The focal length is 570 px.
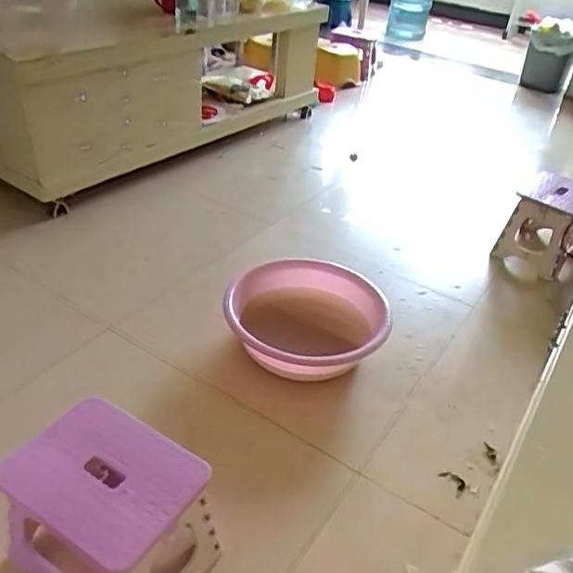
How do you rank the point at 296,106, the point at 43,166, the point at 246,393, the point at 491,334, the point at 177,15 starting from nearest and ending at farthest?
the point at 246,393, the point at 491,334, the point at 43,166, the point at 177,15, the point at 296,106

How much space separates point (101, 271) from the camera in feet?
5.041

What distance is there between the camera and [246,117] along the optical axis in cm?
196.4

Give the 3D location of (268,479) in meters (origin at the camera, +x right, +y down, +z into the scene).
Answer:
(-0.031, 0.333, 0.985)

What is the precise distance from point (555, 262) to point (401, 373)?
65.3cm

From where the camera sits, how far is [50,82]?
1.417 meters

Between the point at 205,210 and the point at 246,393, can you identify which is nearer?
the point at 246,393

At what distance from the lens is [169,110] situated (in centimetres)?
165.4

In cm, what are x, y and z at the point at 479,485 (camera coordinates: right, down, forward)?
(33.8, 34.8, 100.0)

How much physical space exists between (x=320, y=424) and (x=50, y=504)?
0.525 m

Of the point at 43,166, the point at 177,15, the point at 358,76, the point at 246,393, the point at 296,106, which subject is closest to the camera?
the point at 246,393

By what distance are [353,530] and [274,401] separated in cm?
31.8

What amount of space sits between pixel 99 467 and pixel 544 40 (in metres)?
2.487

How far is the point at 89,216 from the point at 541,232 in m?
1.273

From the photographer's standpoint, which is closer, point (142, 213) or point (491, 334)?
point (491, 334)

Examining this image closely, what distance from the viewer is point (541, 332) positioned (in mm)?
1321

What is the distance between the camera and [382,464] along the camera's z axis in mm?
1018

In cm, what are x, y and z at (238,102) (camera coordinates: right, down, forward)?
(-16.1, -62.0, 192.5)

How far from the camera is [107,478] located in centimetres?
72.1

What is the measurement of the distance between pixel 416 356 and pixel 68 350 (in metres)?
0.758

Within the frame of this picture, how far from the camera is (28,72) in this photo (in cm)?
139.2

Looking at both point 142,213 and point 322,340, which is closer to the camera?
point 322,340

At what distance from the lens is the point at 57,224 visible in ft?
5.160
